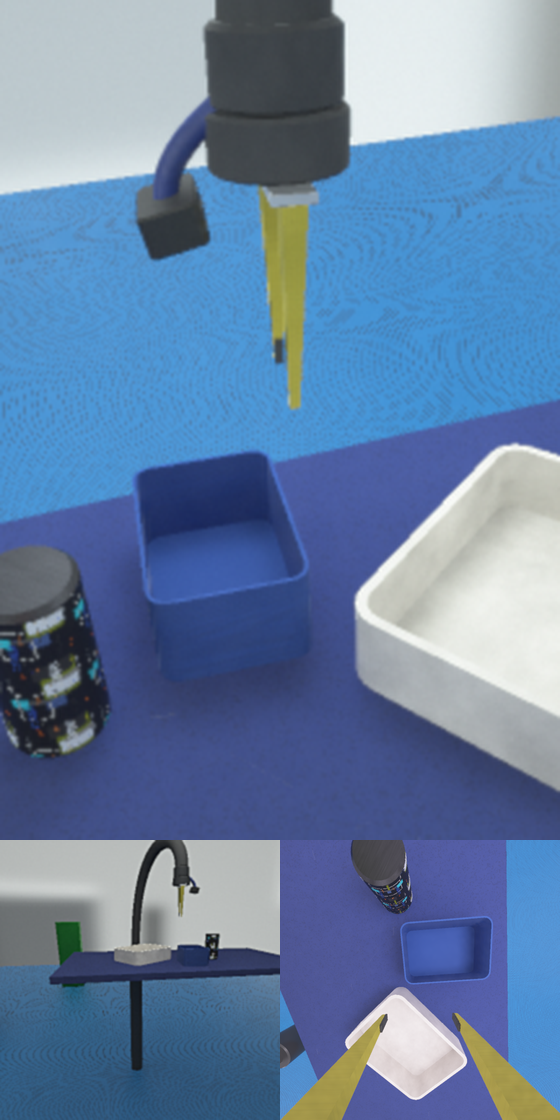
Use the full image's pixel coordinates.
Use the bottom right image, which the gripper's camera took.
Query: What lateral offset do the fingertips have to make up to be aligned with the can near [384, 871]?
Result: 4.2 cm left
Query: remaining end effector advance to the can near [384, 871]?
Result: About 8.2 cm
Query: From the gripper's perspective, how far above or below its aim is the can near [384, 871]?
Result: 14.6 cm up
